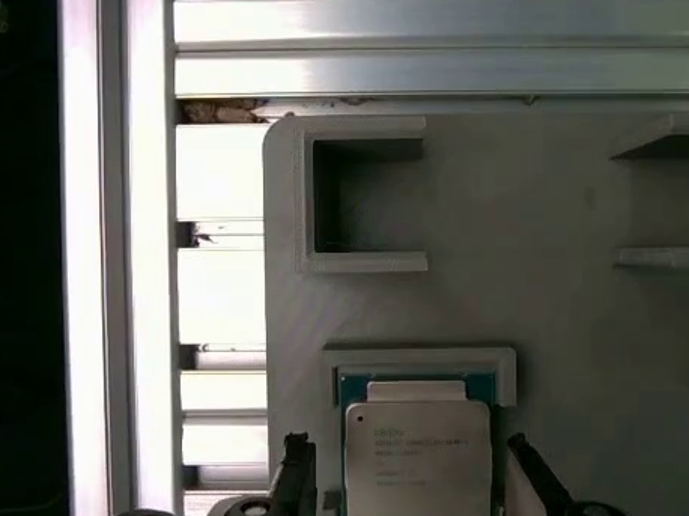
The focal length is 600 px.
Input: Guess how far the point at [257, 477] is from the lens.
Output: 19.9 centimetres
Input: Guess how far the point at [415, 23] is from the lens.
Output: 19.1 centimetres
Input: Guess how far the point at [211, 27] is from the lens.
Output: 19.5 centimetres
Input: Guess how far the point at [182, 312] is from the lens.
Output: 19.7 centimetres
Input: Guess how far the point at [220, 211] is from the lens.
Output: 19.5 centimetres
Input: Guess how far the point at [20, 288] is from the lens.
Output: 102.7 centimetres
